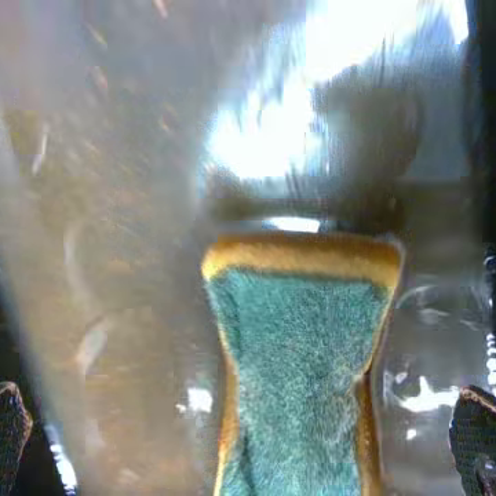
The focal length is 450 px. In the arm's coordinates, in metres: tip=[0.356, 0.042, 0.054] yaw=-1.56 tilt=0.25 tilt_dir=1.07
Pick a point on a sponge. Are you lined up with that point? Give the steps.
Sponge: at (299, 287)
Going straight down, the gripper lands at: (263, 331)
Error right in the image ~ 0.009 m
Error up in the image ~ 0.014 m
Image right, in the arm's axes = (cos(yaw), sin(yaw)) = (cos(-1.56), sin(-1.56)) = (0.011, -1.000)
Image up, in the arm's axes = (-sin(yaw), cos(yaw)) = (1.000, 0.011)
Move = error right * image right + error up * image up = 0.009 * (0.011, -1.000) + 0.014 * (1.000, 0.011) = (0.014, -0.009) m
Target = tip + move = (0.356, 0.042) + (0.014, -0.009) = (0.370, 0.033) m
Distance to move = sqrt(0.014**2 + (-0.009)**2) = 0.017 m
Lined up (within 0.02 m)? 0.017 < 0.02, so yes
